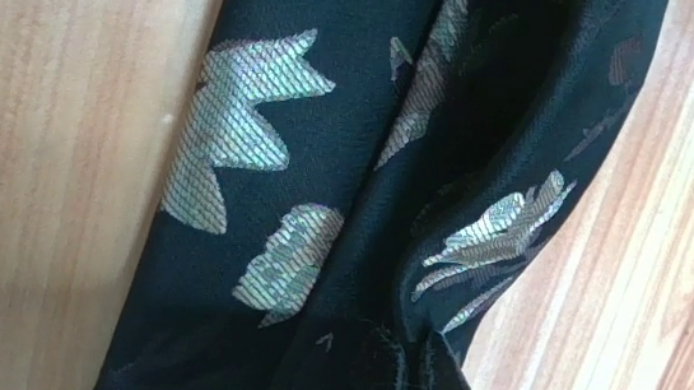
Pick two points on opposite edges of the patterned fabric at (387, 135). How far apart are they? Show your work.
Real span ≈ 6.2 cm
Edge pixels: (203, 72), (575, 200)
Span in pixels = √((575 - 203)² + (200 - 72)²) = 393 px
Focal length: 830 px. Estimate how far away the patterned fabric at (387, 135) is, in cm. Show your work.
Distance from the camera = focal length · real span / span in pixels = 830 · 6.2 / 393 = 13.1 cm
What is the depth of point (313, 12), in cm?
11.4
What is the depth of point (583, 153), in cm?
13.2
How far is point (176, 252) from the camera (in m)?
0.12
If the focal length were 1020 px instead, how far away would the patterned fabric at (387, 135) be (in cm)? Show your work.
Distance from the camera = focal length · real span / span in pixels = 1020 · 6.2 / 393 = 16.1 cm
